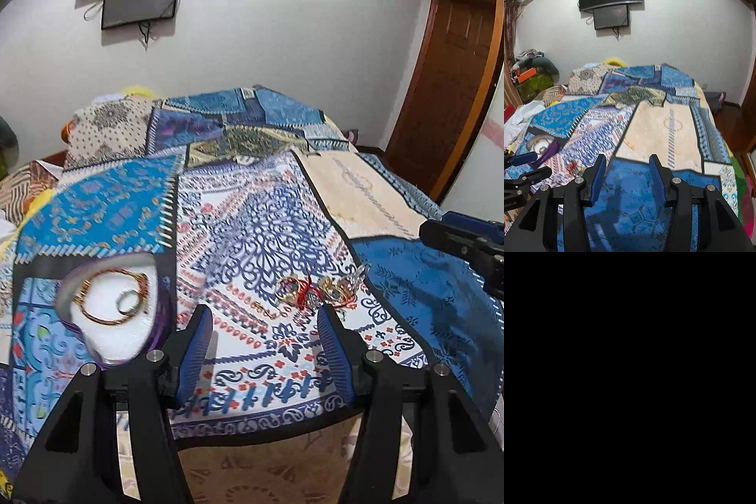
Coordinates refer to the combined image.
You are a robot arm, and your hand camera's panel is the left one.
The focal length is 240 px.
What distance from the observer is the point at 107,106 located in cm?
43.9

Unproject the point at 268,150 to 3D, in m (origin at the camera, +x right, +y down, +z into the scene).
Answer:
(0.028, -0.183, 0.405)

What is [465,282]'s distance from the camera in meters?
0.16

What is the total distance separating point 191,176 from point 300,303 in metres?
0.23

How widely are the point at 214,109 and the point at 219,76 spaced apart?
0.78m

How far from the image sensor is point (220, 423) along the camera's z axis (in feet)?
0.31

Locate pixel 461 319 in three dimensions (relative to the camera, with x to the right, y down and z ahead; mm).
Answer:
(152, 50, 118)

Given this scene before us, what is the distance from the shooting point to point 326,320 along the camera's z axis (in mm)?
103

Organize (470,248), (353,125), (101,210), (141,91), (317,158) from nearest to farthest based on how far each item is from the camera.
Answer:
(470,248) → (101,210) → (317,158) → (141,91) → (353,125)

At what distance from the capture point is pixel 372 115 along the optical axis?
1621 millimetres

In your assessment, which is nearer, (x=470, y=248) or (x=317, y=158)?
(x=470, y=248)

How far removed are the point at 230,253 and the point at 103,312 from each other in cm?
11.3

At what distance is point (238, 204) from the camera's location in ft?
0.85

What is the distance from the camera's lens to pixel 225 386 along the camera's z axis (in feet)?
0.36

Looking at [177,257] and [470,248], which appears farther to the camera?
[177,257]

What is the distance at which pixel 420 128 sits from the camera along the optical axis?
1356 mm

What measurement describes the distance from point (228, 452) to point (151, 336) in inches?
3.43
